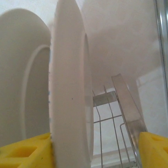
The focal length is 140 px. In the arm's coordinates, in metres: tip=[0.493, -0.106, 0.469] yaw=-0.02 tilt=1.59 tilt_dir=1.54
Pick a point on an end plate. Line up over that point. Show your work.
End plate: at (70, 87)
Where the gripper would land: (100, 138)
Gap right in the picture ≈ -0.006 m
Gap up in the picture ≈ 0.001 m
Picture right, in the arm's axes = (cos(yaw), sin(yaw)) = (cos(-0.02), sin(-0.02)) = (1.000, -0.020)
Picture up, in the arm's axes = (-sin(yaw), cos(yaw)) = (0.020, 1.000)
Move = gap right × picture right + gap up × picture up = -0.006 × (1.000, -0.020) + 0.001 × (0.020, 1.000) = (-0.006, 0.001) m
Goal = tip + move = (0.493, -0.106) + (-0.006, 0.001) = (0.487, -0.105) m
Length of the move = √((-0.006)² + 0.001²) = 0.006 m
Lined up before moving (within 0.02 m)? 0.006 < 0.02, so yes
